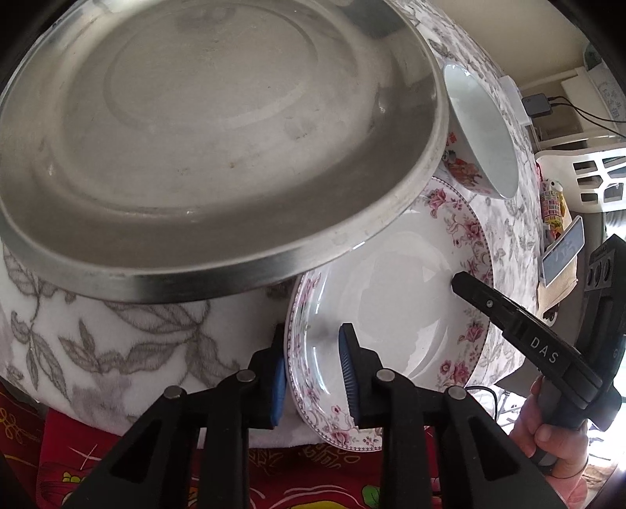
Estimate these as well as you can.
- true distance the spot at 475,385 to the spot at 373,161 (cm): 28.3
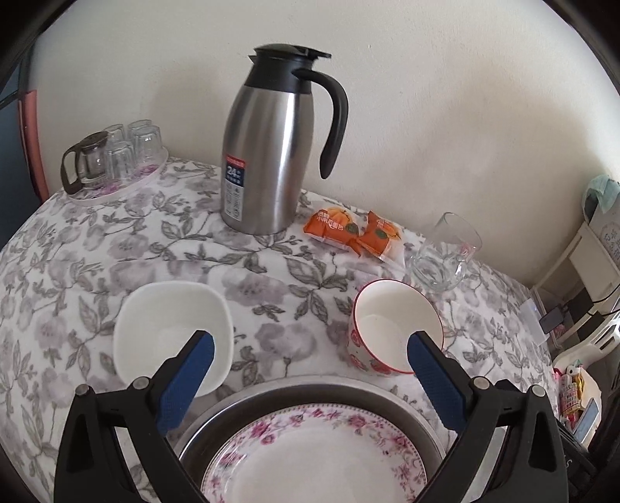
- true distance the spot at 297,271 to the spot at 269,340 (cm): 10.1
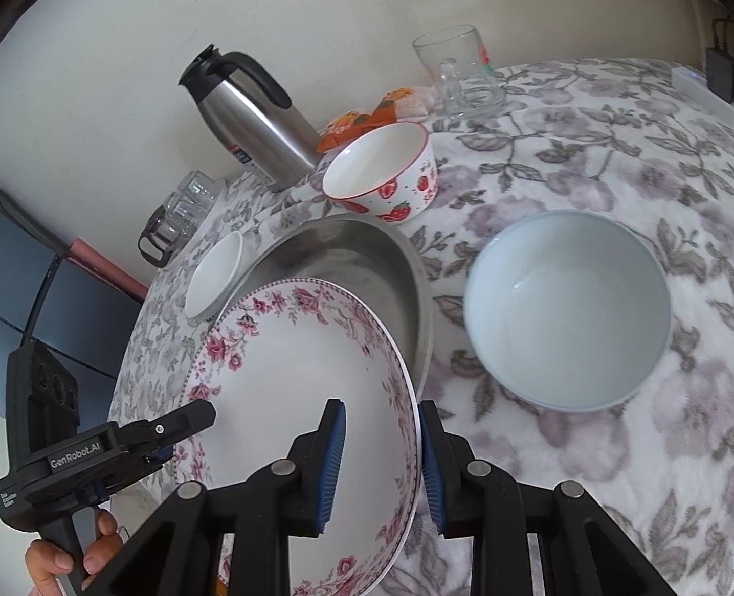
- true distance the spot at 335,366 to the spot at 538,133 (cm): 30.7
